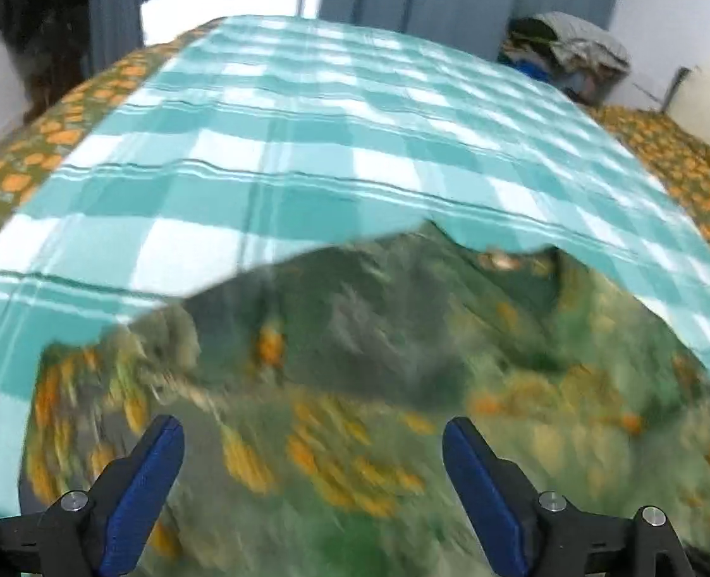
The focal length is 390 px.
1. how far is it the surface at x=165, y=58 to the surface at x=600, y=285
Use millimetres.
821 mm
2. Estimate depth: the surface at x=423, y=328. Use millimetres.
239 mm
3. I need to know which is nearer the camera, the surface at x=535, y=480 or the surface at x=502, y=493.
The surface at x=502, y=493
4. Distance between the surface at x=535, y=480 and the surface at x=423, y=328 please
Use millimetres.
116 mm
